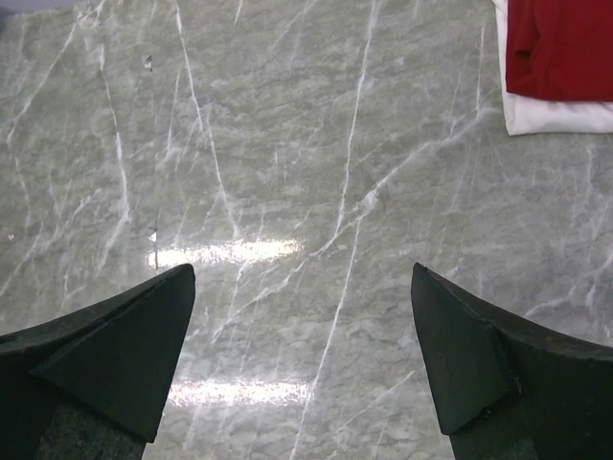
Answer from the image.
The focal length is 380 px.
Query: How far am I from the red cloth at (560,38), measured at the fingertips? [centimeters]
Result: 32.4 centimeters.
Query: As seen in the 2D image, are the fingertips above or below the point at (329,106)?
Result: Below.
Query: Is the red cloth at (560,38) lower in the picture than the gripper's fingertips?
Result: No.
